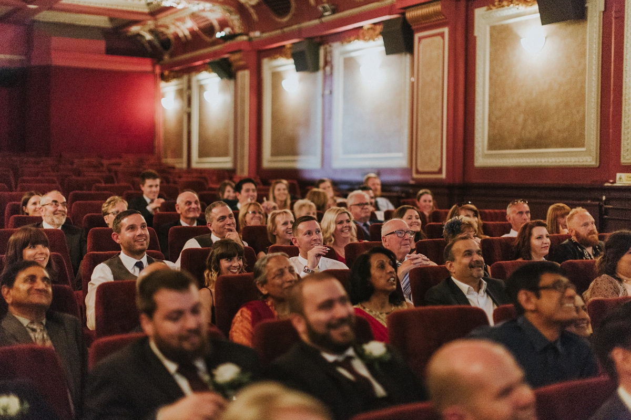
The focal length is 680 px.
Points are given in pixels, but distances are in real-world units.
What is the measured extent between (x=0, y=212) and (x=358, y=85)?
4.99 metres

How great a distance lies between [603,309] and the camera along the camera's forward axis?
2367mm

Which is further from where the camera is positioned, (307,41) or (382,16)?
(307,41)

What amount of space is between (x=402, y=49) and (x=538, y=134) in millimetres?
2040

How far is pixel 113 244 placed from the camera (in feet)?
12.9

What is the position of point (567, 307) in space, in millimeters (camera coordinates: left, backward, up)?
(-727, -1958, -283)

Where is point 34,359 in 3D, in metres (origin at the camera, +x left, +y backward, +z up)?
(0.71, -1.73, -0.38)

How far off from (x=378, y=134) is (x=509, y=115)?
213 centimetres

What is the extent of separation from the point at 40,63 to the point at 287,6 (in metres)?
6.92

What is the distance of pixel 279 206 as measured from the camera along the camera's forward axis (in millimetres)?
6348

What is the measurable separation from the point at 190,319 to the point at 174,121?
514 inches

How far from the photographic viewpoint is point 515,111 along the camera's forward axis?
6871 mm

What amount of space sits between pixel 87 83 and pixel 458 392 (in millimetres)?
14677

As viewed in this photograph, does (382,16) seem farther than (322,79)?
No

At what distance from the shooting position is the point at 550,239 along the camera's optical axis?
4.12 m

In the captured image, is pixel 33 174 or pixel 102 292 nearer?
pixel 102 292

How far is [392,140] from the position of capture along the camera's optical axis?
8.48 metres

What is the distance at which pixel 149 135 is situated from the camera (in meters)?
15.1

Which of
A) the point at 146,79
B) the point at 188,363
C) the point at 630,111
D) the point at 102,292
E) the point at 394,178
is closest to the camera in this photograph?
the point at 188,363

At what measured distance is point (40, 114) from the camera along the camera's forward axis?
48.2ft

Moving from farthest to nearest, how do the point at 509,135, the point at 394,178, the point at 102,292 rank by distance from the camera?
the point at 394,178 → the point at 509,135 → the point at 102,292

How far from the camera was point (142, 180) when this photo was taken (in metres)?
5.64

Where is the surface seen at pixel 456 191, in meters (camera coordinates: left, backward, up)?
(-1.53, -7.36, 0.20)
